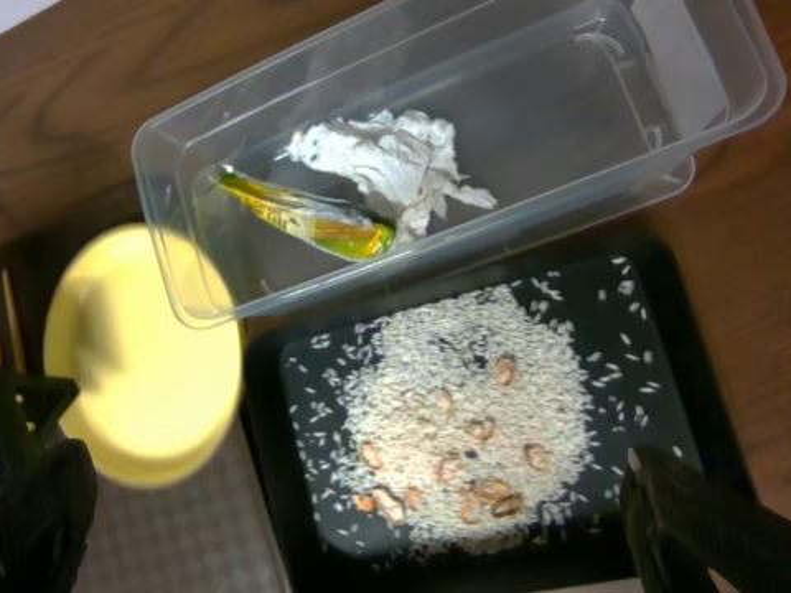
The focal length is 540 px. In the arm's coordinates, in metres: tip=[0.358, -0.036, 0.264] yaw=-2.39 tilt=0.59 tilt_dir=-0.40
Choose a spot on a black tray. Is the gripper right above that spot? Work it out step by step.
Black tray: pixel (580, 557)
Spot straight below the gripper: (459, 387)
Gap right in the picture: about 0.073 m
Gap up in the picture: about -0.104 m
Picture right, in the arm's axes = (cos(yaw), sin(yaw)) = (cos(-2.39), sin(-2.39)) = (-0.731, -0.683)
Picture up, in the arm's axes = (-sin(yaw), cos(yaw)) = (0.683, -0.731)
Move = gap right * picture right + gap up * picture up = 0.073 * (-0.731, -0.683) + (-0.104) * (0.683, -0.731) = (-0.124, 0.026) m
New position = tip + move = (0.358, -0.036) + (-0.124, 0.026) = (0.234, -0.010) m
Distance to move = sqrt((-0.124)^2 + 0.026^2) = 0.127 m
Lined up (within 0.02 m)? 0.127 >= 0.02, so no
